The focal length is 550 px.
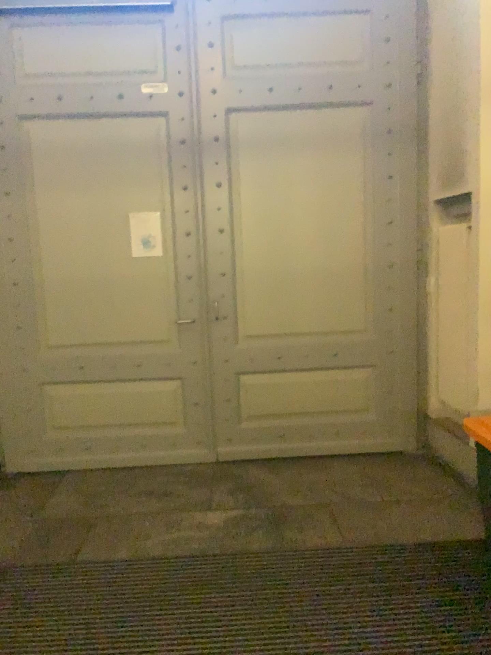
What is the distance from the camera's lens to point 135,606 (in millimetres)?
2387

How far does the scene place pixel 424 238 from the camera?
3.83m

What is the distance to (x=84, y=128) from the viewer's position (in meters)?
3.73

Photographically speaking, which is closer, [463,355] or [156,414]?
[463,355]

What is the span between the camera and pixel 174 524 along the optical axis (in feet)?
10.0

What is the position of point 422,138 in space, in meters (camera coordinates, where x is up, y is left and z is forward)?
(1.26, -1.23, 3.80)

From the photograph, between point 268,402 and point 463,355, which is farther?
point 268,402

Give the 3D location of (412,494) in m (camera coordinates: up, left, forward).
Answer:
(-1.05, -1.01, 3.31)

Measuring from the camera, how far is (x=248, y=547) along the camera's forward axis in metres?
2.80

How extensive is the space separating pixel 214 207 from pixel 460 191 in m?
1.60

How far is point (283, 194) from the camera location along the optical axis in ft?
12.5

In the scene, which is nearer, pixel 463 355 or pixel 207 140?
pixel 463 355

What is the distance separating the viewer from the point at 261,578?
254cm

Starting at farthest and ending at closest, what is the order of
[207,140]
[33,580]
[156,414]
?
[156,414] > [207,140] > [33,580]

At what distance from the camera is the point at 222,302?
3.89m

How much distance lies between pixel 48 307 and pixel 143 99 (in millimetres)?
1567

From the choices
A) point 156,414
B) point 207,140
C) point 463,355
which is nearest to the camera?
point 463,355

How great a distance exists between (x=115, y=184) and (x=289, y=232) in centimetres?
125

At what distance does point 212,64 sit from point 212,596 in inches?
126

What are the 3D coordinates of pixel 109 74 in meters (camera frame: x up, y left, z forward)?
(1.65, 0.90, 3.69)

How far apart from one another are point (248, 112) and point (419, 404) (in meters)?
2.39

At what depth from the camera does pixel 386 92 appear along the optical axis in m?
3.74

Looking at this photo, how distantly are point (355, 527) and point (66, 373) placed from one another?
223 centimetres
